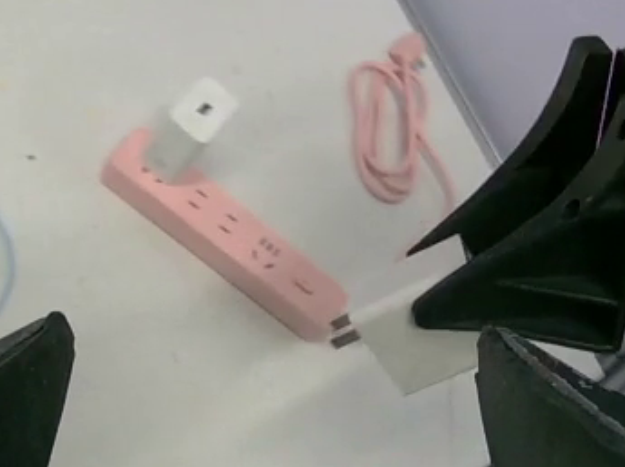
With respect to the fingertips, the white plug block at (192, 122) shows up on the left side of the frame.
As viewed by the camera, the pink power strip sits, relative to the gripper fingers, on the left.
